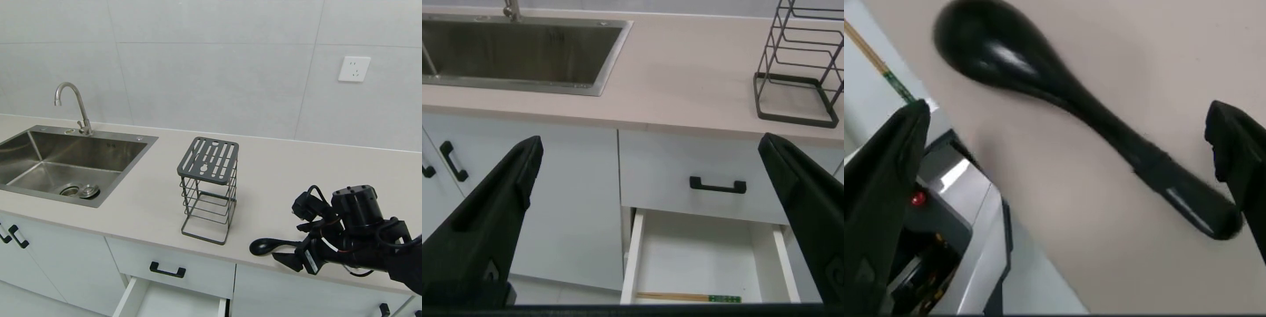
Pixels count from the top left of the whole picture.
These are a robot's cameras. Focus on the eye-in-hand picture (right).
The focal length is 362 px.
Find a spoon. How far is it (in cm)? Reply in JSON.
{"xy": [1080, 111], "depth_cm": 15.6}
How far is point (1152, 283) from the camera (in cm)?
16.8
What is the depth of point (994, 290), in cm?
73.1
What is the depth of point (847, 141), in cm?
57.3
